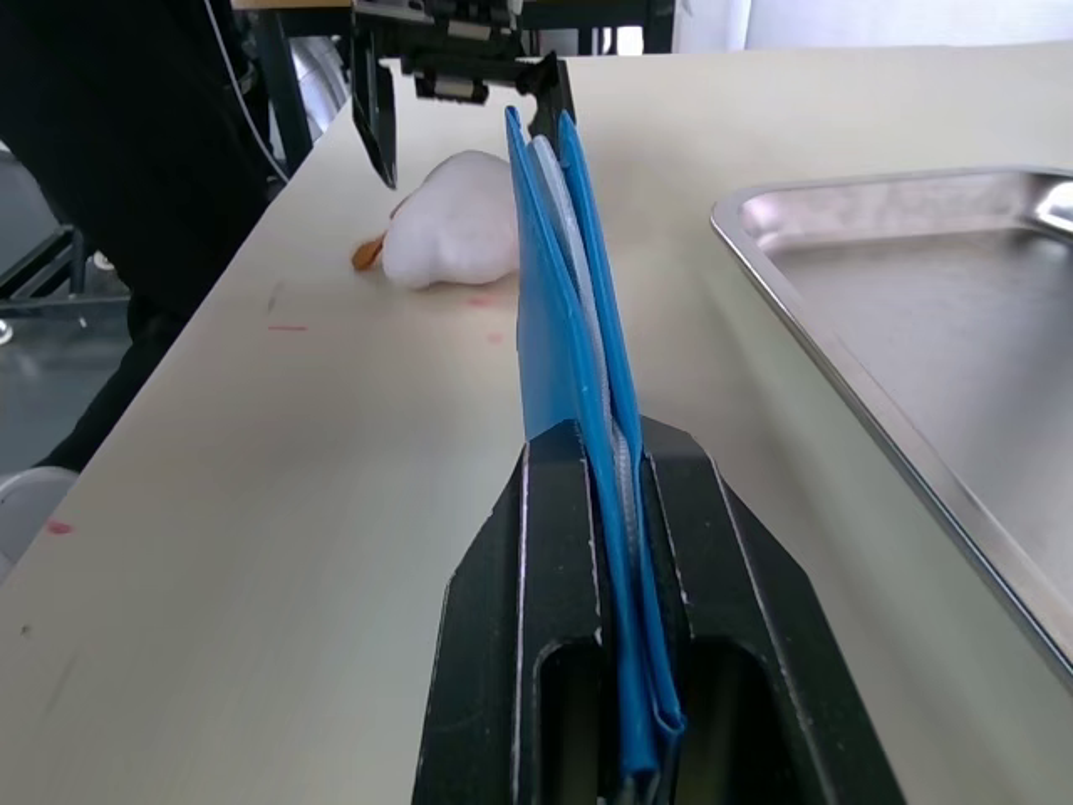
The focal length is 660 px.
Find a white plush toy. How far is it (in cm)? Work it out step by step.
Location: (453, 233)
Edge pixels: (430, 173), (437, 282)
Size in pixels = √((437 − 430)² + (282 − 173)²) = 109 px
Physical size ≈ 4.7 cm
Depth = focal length × physical size ÷ size in pixels = 660 × 4.7 ÷ 109 = 28.5 cm
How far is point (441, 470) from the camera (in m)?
0.207
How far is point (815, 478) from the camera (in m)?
0.205
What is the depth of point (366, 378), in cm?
25.3
